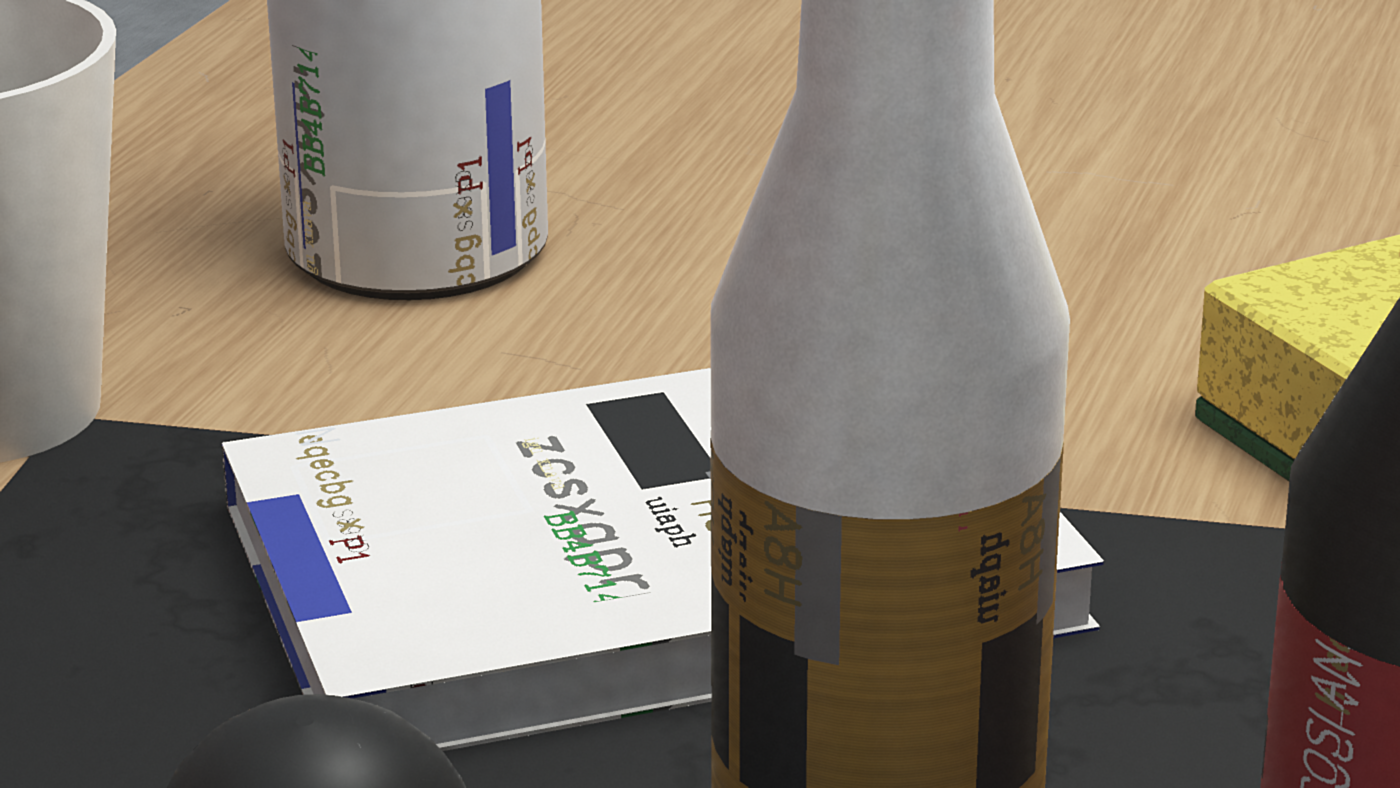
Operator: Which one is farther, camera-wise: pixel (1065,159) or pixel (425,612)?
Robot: Pixel (1065,159), I'd say.
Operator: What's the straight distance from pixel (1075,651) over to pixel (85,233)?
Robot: About 26.0 cm apart.
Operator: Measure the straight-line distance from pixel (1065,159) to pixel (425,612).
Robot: Approximately 33.8 cm.
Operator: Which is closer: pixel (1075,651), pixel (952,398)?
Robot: Going with pixel (952,398).
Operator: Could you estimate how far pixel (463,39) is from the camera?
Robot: It's about 81.3 cm away.
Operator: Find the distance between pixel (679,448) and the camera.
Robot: 73.0 cm or so.
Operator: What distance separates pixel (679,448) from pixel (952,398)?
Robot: ~24.2 cm
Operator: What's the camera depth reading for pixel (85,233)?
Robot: It's roughly 75.0 cm from the lens.
